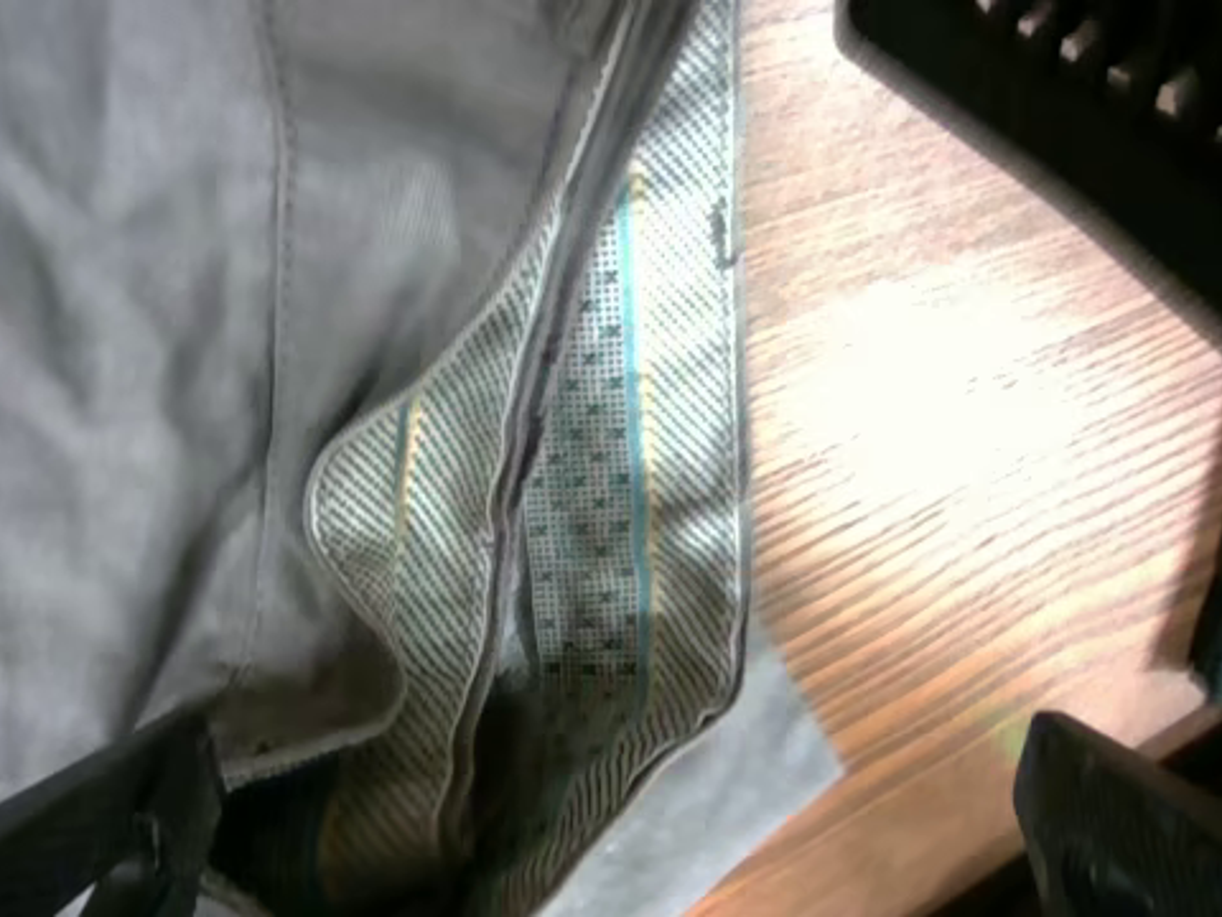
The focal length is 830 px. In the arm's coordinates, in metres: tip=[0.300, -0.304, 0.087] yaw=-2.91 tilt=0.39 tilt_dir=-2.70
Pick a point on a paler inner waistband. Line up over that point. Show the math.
Paler inner waistband: at (571, 510)
Where the gripper would land: (467, 481)
Offset right in the picture ≈ 0.024 m
Offset up in the picture ≈ -0.012 m
Picture right, in the arm's axes = (cos(yaw), sin(yaw)) = (cos(-2.91), sin(-2.91)) = (-0.973, -0.230)
Picture up, in the arm's axes = (-sin(yaw), cos(yaw)) = (0.230, -0.973)
Move = offset right * picture right + offset up * picture up = 0.024 * (-0.973, -0.230) + (-0.012) * (0.230, -0.973) = (-0.026, 0.006) m
Goal = tip + move = (0.300, -0.304) + (-0.026, 0.006) = (0.274, -0.298) m
Distance to move = sqrt((-0.026)^2 + 0.006^2) = 0.027 m
Lined up before moving (within 0.02 m)? 0.027 >= 0.02, so no
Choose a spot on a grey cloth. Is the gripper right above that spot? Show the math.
Grey cloth: at (90, 304)
Where the gripper would land: (467, 481)
Offset right in the picture ≈ -0.061 m
Offset up in the picture ≈ 0.039 m
Picture right, in the arm's axes = (cos(yaw), sin(yaw)) = (cos(-2.91), sin(-2.91)) = (-0.973, -0.230)
Picture up, in the arm's axes = (-sin(yaw), cos(yaw)) = (0.230, -0.973)
Move = offset right * picture right + offset up * picture up = -0.061 * (-0.973, -0.230) + 0.039 * (0.230, -0.973) = (0.068, -0.024) m
Goal = tip + move = (0.300, -0.304) + (0.068, -0.024) = (0.368, -0.328) m
Distance to move = sqrt(0.068^2 + (-0.024)^2) = 0.072 m
Lined up (within 0.02 m)? 0.072 >= 0.02, so no
